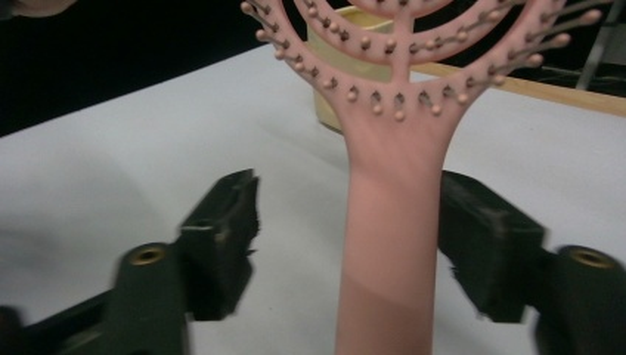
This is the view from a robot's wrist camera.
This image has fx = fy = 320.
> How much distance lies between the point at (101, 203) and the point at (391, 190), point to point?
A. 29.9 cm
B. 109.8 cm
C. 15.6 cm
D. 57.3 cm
A.
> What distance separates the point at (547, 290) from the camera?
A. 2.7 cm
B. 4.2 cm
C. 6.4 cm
C.
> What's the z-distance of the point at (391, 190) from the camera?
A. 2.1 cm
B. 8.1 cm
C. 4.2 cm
B.
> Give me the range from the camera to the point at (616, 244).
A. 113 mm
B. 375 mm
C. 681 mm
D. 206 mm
D.
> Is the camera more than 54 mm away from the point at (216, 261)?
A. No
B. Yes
B.
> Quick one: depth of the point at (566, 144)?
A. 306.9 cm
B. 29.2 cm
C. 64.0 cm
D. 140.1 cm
B.
